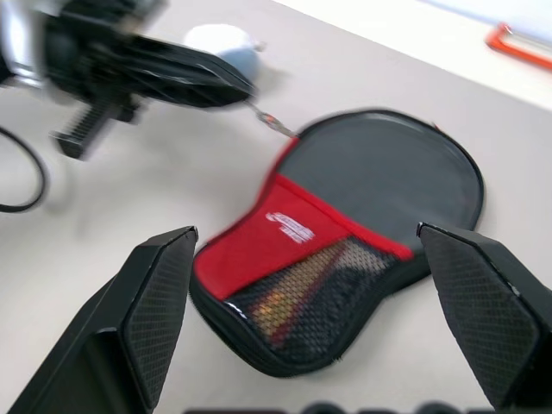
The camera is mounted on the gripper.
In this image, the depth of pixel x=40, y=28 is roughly 18.2cm.
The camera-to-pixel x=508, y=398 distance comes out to 6.6cm.
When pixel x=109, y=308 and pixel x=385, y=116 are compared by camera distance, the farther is pixel x=385, y=116.
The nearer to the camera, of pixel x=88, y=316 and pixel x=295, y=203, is pixel x=88, y=316.
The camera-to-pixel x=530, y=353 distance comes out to 6.1cm.
